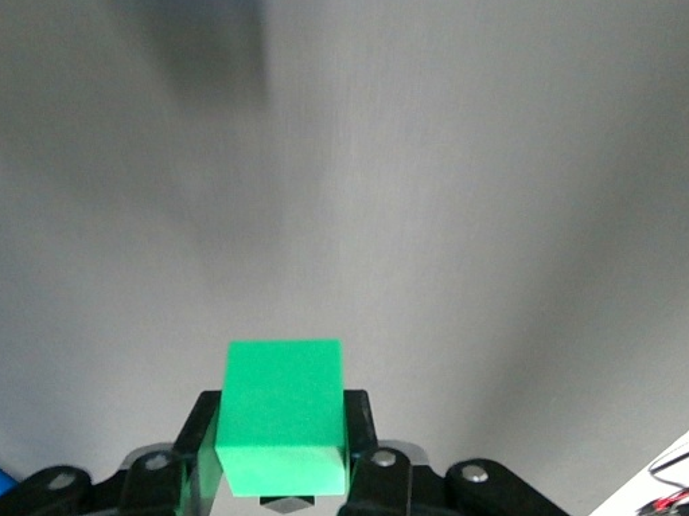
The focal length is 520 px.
> Estimate the camera's range to the green cube @ (283, 417). No need to be exact.
~14 cm
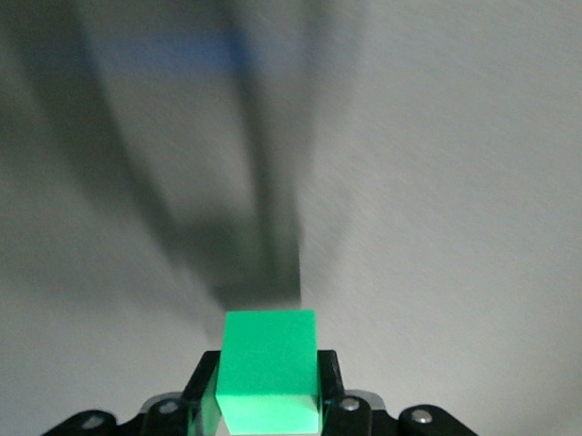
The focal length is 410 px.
> Estimate the camera's range to the green cube @ (268, 370). No need to be exact.
~14 cm
